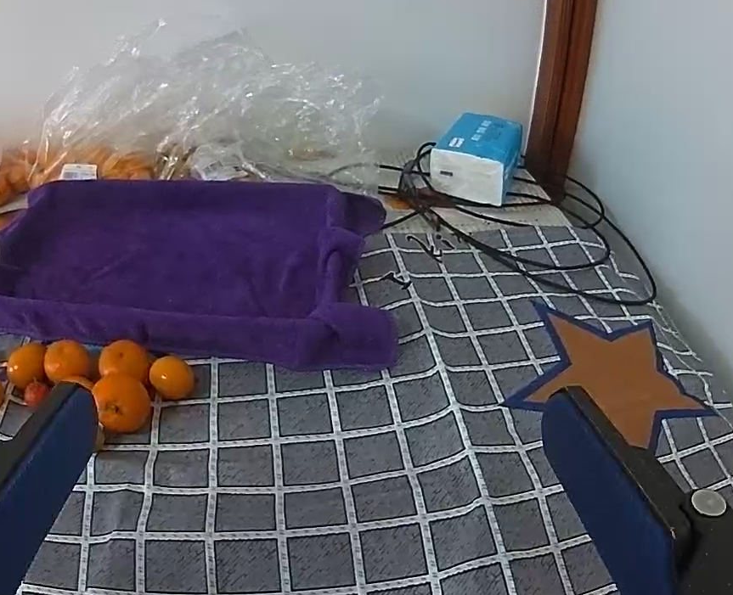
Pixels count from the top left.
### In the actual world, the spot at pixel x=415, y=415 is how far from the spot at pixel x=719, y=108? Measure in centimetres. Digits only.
41.2

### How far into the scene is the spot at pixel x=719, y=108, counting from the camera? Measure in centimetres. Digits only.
40.6

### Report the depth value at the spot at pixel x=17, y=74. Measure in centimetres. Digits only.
53.2

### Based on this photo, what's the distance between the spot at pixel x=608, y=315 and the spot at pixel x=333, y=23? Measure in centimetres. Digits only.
46.8

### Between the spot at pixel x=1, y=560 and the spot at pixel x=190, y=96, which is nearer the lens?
spot at pixel x=1, y=560

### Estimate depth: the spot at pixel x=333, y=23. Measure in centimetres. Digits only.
58.9

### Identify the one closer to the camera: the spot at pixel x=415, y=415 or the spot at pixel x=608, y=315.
spot at pixel x=415, y=415

